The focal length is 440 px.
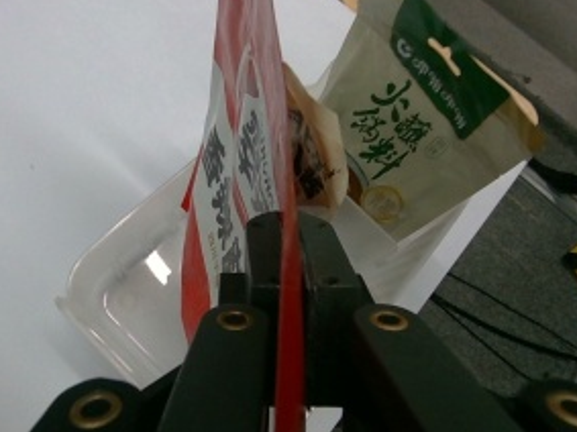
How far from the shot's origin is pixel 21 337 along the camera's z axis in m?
0.261

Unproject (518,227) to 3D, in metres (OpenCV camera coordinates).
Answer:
(0.599, 0.030, 1.218)

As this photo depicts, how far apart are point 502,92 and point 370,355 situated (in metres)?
0.186

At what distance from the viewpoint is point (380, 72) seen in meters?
0.279

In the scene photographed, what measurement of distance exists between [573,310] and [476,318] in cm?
27.8

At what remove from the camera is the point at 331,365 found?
0.079m

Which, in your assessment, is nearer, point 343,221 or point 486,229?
point 343,221

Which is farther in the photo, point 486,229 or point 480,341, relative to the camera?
point 486,229

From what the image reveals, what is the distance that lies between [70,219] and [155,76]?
0.141m

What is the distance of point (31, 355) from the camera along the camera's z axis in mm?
259

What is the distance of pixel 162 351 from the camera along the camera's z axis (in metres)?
0.283

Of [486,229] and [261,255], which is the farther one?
[486,229]

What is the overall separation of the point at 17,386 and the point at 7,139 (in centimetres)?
17.4

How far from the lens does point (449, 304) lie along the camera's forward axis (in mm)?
1083

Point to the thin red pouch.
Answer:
[237, 170]

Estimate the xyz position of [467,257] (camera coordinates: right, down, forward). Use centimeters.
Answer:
(44.1, 10.4, 114.3)

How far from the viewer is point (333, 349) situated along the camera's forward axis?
0.079 meters

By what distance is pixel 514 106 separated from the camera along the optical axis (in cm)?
20.9
